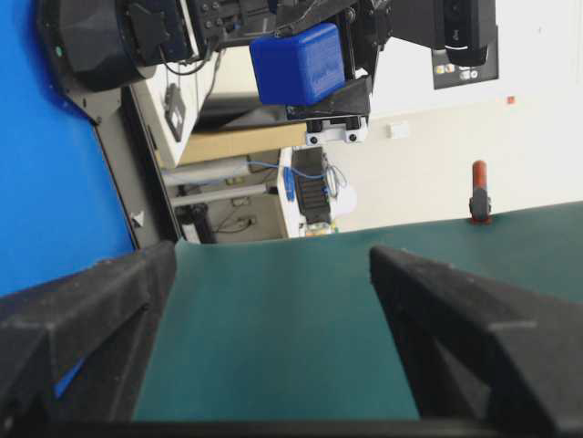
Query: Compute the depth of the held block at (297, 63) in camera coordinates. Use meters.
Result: About 0.321 m.
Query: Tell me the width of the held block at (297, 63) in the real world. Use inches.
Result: About 2.1 in.
